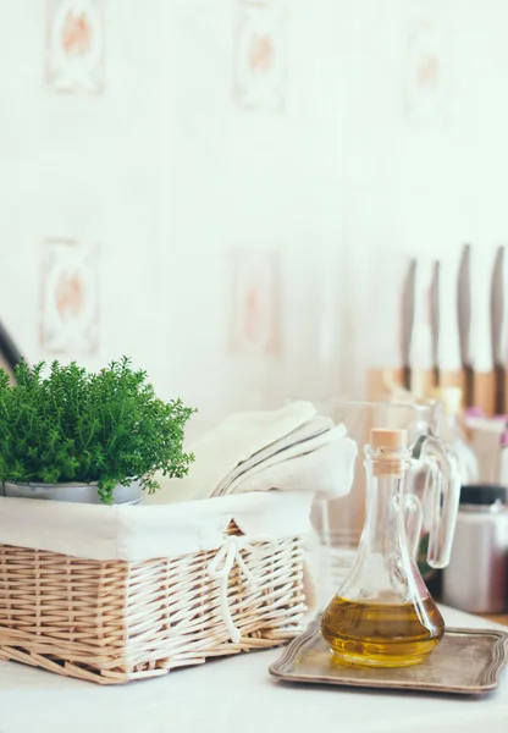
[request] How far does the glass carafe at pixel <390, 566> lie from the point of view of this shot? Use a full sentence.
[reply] The distance from the camera to the glass carafe at pixel <390, 566> is 115.3 centimetres.
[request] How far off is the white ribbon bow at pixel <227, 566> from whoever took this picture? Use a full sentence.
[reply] The distance between the camera and the white ribbon bow at pixel <227, 566> comes out to 115.6 centimetres.
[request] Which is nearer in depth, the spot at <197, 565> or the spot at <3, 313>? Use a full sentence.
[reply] Comparing the spot at <197, 565> with the spot at <3, 313>, the nearer to the camera is the spot at <197, 565>.
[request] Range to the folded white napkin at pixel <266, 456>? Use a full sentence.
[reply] From the lens, the folded white napkin at pixel <266, 456> is about 122.0 centimetres away.
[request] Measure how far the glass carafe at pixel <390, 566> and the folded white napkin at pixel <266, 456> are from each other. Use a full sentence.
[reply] A string stretched from the glass carafe at pixel <390, 566> to the folded white napkin at pixel <266, 456> would measure 13.5 centimetres.
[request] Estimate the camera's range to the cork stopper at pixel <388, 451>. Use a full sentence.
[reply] Looking through the camera, the cork stopper at pixel <388, 451> is about 114.6 centimetres away.
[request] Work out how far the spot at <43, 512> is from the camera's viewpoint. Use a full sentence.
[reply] Looking through the camera, the spot at <43, 512> is about 112.9 centimetres away.
